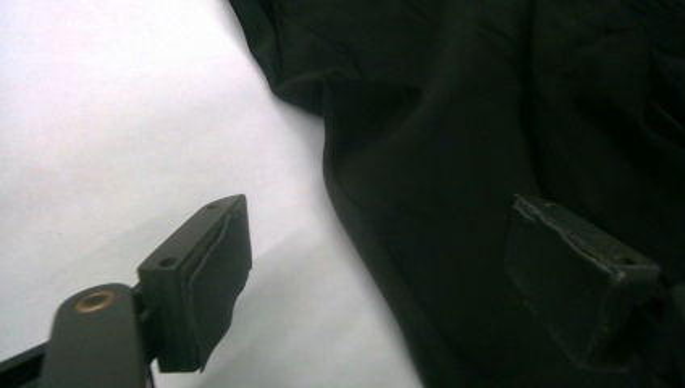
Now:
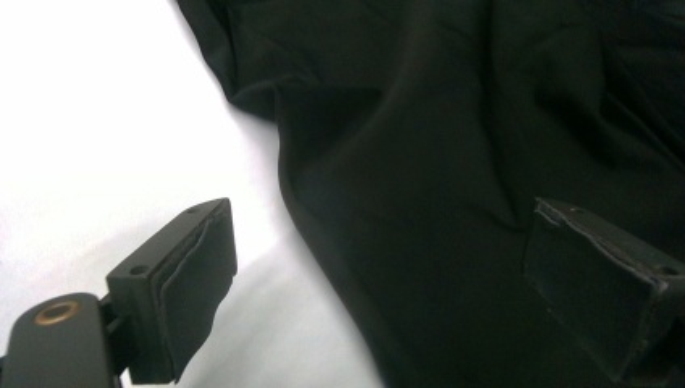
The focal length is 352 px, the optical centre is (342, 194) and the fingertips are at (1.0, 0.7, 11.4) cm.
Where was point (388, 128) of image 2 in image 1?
[428, 126]
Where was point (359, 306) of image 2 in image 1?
[395, 296]
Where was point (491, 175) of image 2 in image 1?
[529, 179]
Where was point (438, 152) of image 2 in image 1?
[477, 153]
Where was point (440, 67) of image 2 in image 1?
[480, 69]
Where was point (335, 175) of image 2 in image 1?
[376, 168]
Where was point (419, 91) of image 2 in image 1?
[459, 92]
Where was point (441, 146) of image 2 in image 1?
[480, 147]
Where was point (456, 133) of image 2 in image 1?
[495, 135]
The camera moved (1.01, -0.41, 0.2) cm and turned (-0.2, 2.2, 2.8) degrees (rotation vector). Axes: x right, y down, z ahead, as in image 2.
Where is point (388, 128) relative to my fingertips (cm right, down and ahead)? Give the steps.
In image 1: (428, 126)
Lens distortion: small
With the camera's turn undone = (428, 126) rotated by (0.2, -2.2, -2.8) degrees = (410, 122)
Parallax in x = 410 - 388 = 22 px
Pixels from centre = 410 - 342 = 68 px
Depth = (focal length · move right - pixels from centre · move ahead) / parallax = (352 · 1.01 - 68 · 0.2) / 22 = (355.52 - 13.6) / 22 = 341.92 / 22 = 15.5 cm
Right of the camera = (x - centre x) · depth / focal length = (388 - 342) · 15.5 / 352 = 2.0 cm
Down from the camera = (y - centre y) · depth / focal length = (128 - 194) · 15.5 / 352 = -2.9 cm
From the fingertips = (right, down, depth) - fingertips = (2.0, -2.9, 15.5) - (1.0, 0.7, 11.4) = (1.0, -3.6, 4.1) cm
Between the fingers? no
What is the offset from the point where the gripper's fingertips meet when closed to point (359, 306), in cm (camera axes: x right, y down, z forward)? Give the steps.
In image 1: (395, 296)
Lens distortion: small
With the camera's turn undone = (395, 296) rotated by (0.2, -2.2, -2.8) degrees = (386, 292)
Parallax in x = 386 - 359 = 27 px
Pixels from centre = 386 - 342 = 44 px
Depth = (focal length · move right - pixels from centre · move ahead) / parallax = (352 · 1.01 - 44 · 0.2) / 27 = (355.52 - 8.8) / 27 = 346.72 / 27 = 12.8 cm
Right of the camera = (x - centre x) · depth / focal length = (359 - 342) · 12.8 / 352 = 0.6 cm
Down from the camera = (y - centre y) · depth / focal length = (306 - 194) · 12.8 / 352 = 4.1 cm
From the fingertips = (right, down, depth) - fingertips = (0.6, 4.1, 12.8) - (1.0, 0.7, 11.4) = (-0.4, 3.4, 1.4) cm
Between the fingers? no
